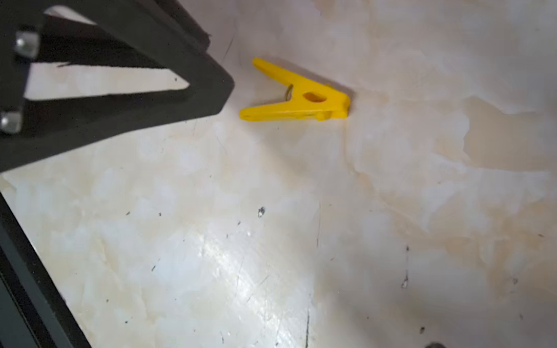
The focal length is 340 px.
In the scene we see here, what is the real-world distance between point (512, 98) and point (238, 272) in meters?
0.152

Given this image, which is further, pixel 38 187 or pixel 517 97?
pixel 38 187

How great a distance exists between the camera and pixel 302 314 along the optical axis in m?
0.164

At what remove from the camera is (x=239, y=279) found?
0.178 m

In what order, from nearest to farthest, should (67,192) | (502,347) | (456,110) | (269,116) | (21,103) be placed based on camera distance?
1. (21,103)
2. (502,347)
3. (456,110)
4. (269,116)
5. (67,192)

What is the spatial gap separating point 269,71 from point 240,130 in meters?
0.033

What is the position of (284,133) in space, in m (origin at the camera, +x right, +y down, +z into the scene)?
(0.004, -0.020, 0.182)

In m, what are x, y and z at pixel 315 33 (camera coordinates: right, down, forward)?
(0.021, -0.071, 0.185)

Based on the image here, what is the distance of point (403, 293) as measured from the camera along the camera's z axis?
0.151 metres

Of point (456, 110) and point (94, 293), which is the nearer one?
point (456, 110)

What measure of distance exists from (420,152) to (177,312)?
146 mm

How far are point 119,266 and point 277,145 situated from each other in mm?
111

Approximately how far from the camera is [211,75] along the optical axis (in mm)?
124

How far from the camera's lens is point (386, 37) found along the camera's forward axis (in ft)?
0.564

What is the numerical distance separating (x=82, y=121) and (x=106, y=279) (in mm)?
127

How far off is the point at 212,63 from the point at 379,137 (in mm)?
87

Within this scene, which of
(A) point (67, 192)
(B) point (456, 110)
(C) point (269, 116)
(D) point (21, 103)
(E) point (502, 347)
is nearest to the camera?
(D) point (21, 103)

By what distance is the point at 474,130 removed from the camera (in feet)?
0.497

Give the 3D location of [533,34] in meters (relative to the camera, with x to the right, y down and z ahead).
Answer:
(0.117, -0.060, 0.149)

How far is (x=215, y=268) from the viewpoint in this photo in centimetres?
18.3

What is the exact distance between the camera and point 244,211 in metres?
0.183

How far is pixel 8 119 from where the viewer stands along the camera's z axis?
0.092 meters

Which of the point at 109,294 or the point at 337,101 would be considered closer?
the point at 337,101
